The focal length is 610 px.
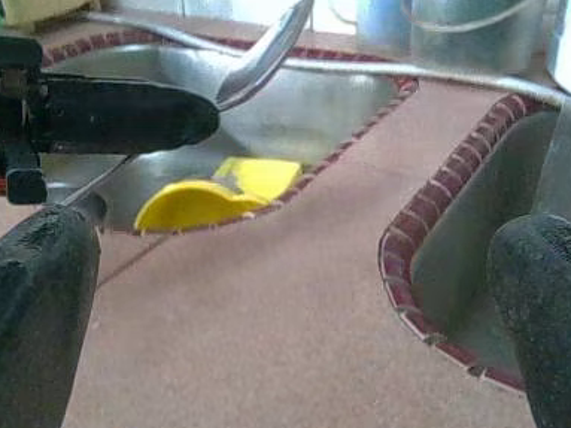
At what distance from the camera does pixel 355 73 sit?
0.56 meters

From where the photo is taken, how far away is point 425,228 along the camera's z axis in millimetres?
335

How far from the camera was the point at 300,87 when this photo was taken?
1.978 ft

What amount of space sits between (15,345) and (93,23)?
75.8cm

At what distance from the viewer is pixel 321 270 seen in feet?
0.96

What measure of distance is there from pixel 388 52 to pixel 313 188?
259 millimetres

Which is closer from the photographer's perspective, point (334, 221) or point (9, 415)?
point (9, 415)

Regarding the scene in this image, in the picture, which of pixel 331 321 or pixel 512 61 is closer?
pixel 331 321

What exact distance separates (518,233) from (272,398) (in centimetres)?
15.3

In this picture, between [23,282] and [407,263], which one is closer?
[23,282]

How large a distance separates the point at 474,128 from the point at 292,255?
0.20 metres

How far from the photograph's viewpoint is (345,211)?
0.34m

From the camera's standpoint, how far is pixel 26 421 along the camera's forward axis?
0.223ft

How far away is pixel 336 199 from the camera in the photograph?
0.35m

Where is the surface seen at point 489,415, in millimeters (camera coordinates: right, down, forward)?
(72, 71, 217)

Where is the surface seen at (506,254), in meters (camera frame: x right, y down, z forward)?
(0.035, 0.006, 0.096)

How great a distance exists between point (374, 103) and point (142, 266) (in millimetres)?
320

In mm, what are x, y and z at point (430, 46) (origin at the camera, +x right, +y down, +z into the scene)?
(117, -136, 491)

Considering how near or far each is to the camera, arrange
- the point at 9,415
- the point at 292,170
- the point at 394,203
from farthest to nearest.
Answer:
1. the point at 292,170
2. the point at 394,203
3. the point at 9,415

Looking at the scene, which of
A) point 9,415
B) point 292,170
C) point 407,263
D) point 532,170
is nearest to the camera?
point 9,415

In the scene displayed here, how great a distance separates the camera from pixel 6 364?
0.204ft

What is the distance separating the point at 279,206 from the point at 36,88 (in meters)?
0.16

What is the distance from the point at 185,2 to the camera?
0.75m
